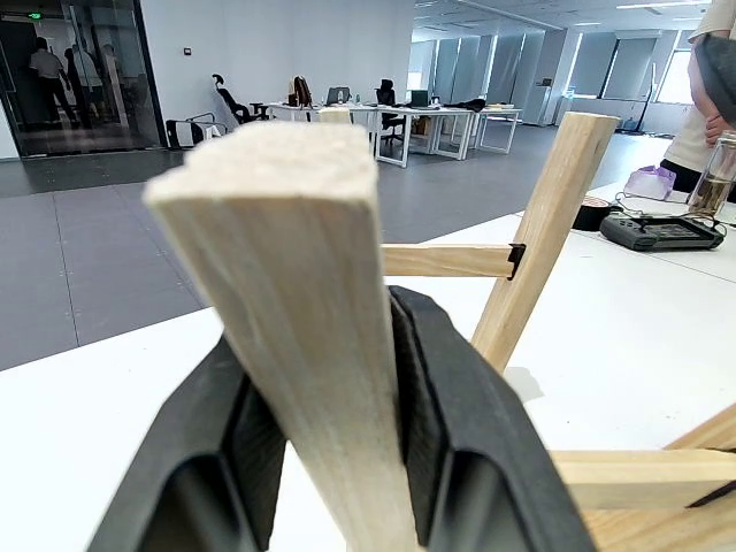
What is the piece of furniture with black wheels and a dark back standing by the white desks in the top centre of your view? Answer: It is a black office chair.
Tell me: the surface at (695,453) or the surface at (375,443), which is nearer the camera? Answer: The surface at (375,443)
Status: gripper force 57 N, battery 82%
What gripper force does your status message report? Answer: 57 N
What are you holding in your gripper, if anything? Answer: a pale wooden bar
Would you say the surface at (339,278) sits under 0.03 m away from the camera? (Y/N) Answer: N
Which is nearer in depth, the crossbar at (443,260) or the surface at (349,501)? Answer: The surface at (349,501)
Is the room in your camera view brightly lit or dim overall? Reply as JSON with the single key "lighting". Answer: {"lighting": "bright"}
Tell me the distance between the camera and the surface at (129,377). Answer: ~0.31 m
